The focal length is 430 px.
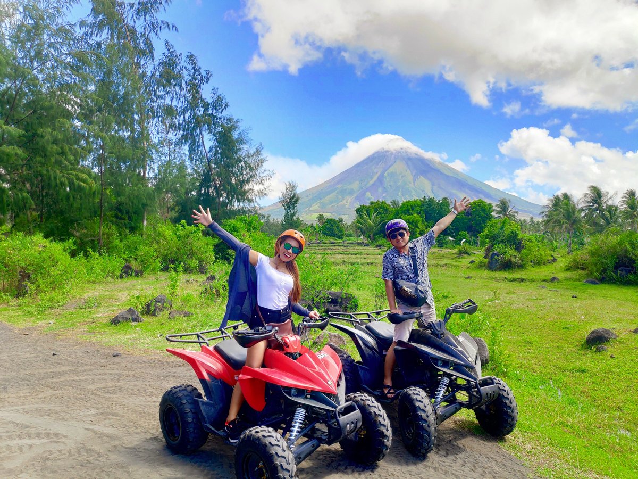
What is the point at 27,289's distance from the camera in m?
11.8

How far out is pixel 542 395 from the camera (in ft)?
20.8

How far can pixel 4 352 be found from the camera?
23.3 ft

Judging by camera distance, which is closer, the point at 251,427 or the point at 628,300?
the point at 251,427

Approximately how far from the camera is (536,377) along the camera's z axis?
322 inches

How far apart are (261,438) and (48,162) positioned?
17.8m

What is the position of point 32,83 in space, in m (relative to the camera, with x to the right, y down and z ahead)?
(-11.01, -6.00, 16.50)

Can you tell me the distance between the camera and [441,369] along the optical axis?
3.90 meters

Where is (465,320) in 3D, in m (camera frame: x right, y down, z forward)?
(2.92, 1.61, 8.56)

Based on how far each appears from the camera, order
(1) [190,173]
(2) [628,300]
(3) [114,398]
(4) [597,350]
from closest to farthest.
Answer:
(3) [114,398], (4) [597,350], (2) [628,300], (1) [190,173]

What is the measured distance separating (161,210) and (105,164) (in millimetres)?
8531

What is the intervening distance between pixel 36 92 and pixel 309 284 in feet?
46.4

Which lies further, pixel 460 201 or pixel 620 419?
pixel 620 419

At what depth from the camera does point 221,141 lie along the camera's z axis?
2794 centimetres

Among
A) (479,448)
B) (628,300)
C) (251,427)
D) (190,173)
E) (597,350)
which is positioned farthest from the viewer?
(190,173)

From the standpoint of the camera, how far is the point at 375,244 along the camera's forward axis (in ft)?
198

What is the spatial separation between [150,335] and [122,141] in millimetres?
16414

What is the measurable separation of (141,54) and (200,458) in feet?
86.2

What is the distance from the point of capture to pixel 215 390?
3.52m

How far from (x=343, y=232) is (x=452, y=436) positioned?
75.2 meters

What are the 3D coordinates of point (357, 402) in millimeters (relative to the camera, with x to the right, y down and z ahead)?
(307, 1299, 3418)

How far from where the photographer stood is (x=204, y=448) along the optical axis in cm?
370

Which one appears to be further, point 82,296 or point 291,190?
point 291,190
